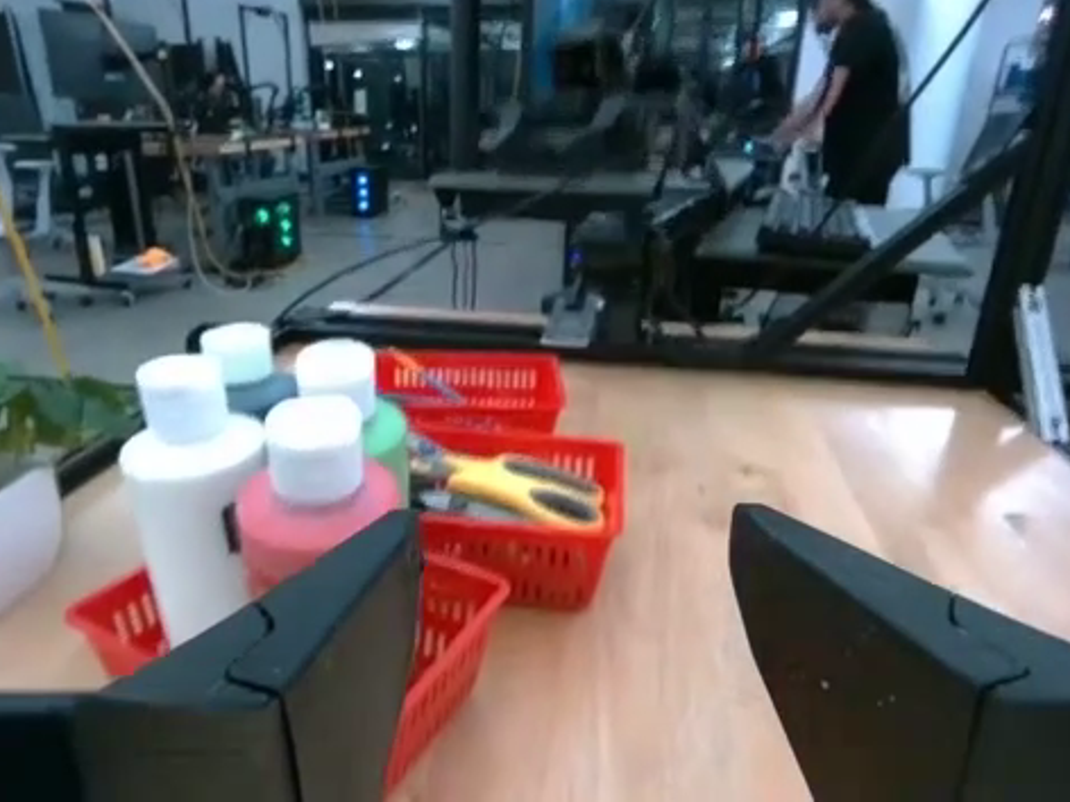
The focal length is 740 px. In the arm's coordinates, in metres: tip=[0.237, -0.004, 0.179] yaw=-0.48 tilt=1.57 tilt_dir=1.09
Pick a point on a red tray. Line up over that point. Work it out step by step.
Red tray: at (463, 594)
Going straight down, the gripper lands: below the image
Offset right in the image ≈ -0.024 m
Offset up in the image ≈ 0.182 m
Image right, in the arm's axes = (cos(yaw), sin(yaw)) = (cos(-0.48), sin(-0.48)) = (0.887, -0.462)
Image up, in the arm's axes = (-sin(yaw), cos(yaw)) = (0.462, 0.887)
Move = offset right × image right + offset up × image up = -0.024 × (0.887, -0.462) + 0.182 × (0.462, 0.887) = (0.063, 0.173) m
New position = tip + move = (0.237, -0.004) + (0.063, 0.173) = (0.300, 0.169) m
Length of the move = √(0.063² + 0.173²) = 0.184 m
Lined up before moving (within 0.02 m)? 0.184 ≥ 0.02, so no
